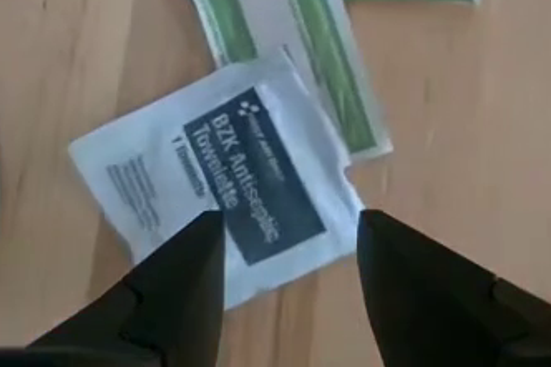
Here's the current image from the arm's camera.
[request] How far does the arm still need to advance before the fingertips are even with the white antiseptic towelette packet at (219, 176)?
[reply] 2.2 cm
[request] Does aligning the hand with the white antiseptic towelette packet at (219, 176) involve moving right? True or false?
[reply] false
